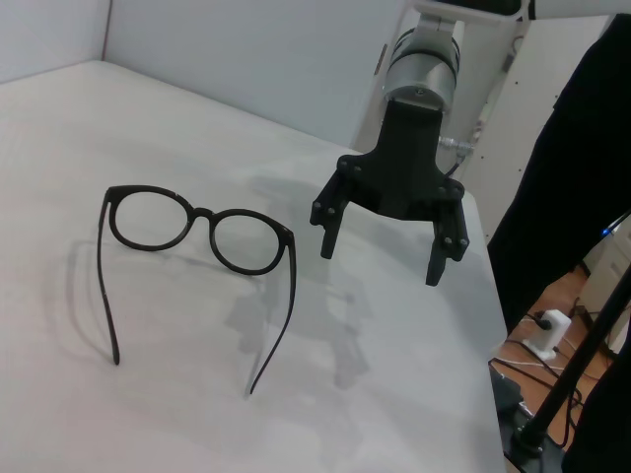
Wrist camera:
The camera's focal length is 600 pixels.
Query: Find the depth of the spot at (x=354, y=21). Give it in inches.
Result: Its depth is about 32.7 in.
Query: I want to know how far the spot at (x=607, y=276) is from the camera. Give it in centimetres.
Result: Somewhere near 264.7 cm.
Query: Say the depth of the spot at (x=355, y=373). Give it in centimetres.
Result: It's roughly 42.3 cm from the lens.
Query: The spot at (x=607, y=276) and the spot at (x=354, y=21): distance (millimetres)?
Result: Around 2247 mm, point to point.
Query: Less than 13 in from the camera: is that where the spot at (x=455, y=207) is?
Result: No.
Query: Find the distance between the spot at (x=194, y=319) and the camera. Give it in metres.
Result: About 0.423 m.
